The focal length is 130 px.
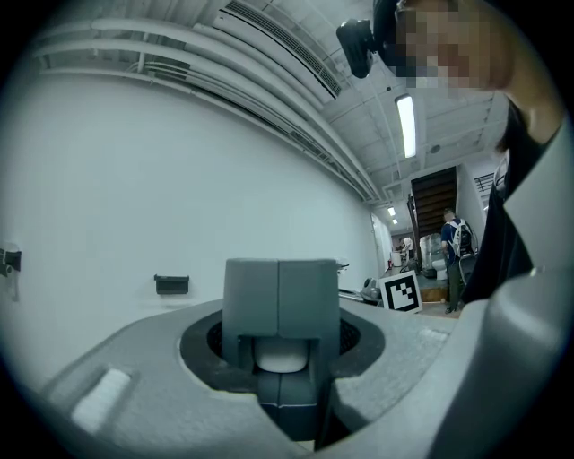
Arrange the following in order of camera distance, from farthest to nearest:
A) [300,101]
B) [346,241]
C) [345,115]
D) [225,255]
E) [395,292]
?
[346,241] > [345,115] > [300,101] > [225,255] > [395,292]

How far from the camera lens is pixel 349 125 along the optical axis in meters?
1.51

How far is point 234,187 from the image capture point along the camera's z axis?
940 millimetres

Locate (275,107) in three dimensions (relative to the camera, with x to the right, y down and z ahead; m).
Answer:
(-0.070, -1.112, 1.014)

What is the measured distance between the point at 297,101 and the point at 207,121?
0.80 meters

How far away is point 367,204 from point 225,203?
4.06 meters

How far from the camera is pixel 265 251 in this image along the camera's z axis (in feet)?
3.32

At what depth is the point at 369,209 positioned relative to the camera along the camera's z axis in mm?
3742

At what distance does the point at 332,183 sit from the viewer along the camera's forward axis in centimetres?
215.4

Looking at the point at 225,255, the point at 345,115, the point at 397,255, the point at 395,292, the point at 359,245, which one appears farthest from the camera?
the point at 397,255

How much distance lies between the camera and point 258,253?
0.97 m

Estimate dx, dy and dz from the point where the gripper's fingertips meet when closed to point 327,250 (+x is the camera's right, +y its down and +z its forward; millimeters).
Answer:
(536, 239, 1490)

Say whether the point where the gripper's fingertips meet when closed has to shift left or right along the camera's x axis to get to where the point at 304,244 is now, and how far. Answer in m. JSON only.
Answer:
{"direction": "right", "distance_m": 0.202}

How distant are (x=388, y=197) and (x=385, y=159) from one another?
1.44m

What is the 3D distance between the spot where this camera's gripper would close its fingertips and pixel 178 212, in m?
0.83

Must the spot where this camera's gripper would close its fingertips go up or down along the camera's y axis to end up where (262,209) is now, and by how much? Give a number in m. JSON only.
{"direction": "up", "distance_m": 0.194}

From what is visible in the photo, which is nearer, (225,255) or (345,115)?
(225,255)

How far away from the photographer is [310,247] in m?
1.39

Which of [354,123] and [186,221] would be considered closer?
[186,221]

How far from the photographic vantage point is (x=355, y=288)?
2000mm

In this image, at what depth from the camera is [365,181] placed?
2470 mm

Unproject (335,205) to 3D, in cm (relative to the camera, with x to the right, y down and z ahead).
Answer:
(83.0, -33.4, 204.8)

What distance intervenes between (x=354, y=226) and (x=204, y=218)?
253.3 cm

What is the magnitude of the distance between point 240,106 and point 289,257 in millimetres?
1585

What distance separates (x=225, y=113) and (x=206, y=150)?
1.742 feet

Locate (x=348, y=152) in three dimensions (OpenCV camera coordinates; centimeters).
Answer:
(88.3, -100.7, 160.4)

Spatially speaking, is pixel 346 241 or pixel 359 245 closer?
pixel 346 241
